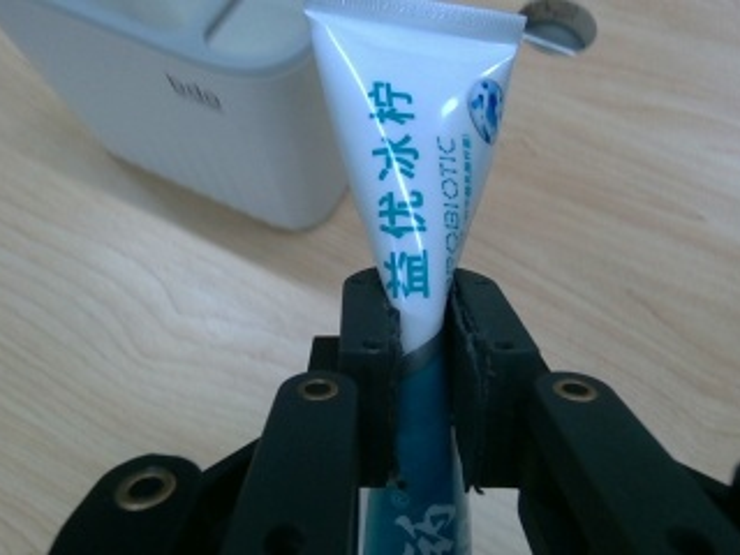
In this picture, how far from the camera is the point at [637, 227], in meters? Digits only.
0.257
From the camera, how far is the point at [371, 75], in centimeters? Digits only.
8.4
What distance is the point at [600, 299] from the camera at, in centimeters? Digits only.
24.2
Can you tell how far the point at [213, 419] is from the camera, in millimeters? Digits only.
221
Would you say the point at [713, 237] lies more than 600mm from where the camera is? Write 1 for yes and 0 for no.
0
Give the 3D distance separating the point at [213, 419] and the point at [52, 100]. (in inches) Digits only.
8.6
